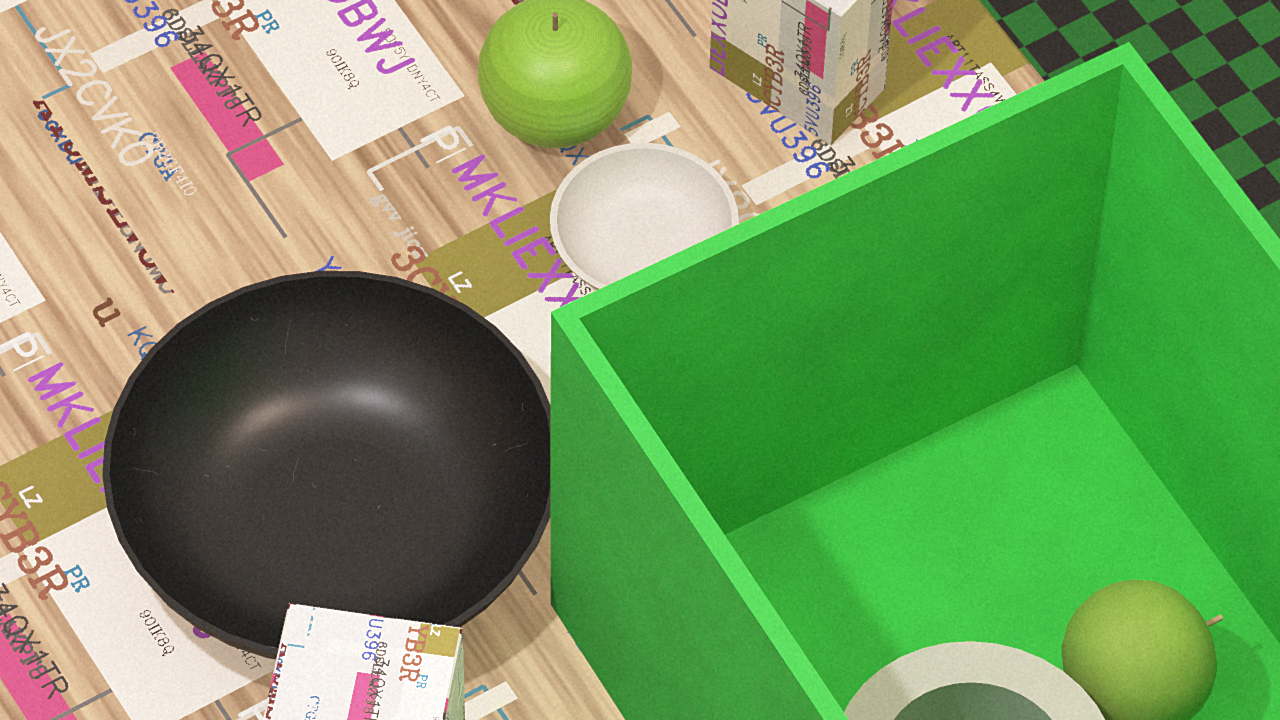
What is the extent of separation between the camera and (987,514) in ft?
7.242

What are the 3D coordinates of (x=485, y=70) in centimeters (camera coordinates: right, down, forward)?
(-6.7, -12.5, 227.8)

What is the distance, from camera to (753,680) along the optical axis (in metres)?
1.965

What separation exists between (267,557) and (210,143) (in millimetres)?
215

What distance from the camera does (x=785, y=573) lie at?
2190mm

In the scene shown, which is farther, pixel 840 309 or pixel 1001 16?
pixel 1001 16

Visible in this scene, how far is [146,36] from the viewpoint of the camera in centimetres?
233.9

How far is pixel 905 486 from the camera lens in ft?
7.265

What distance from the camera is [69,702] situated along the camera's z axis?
215.6 centimetres

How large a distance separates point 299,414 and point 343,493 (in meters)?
0.043

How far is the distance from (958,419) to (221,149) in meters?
0.347

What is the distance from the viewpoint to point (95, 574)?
2189 millimetres

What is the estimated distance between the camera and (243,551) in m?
2.191

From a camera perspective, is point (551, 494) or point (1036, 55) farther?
point (1036, 55)

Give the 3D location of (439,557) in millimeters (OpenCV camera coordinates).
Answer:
(-83, 82, 2190)

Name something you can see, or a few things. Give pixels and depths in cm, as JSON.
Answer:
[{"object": "bowl", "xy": [329, 457], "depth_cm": 221.6}]

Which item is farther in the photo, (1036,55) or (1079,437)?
(1036,55)

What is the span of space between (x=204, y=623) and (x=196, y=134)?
27.9 centimetres
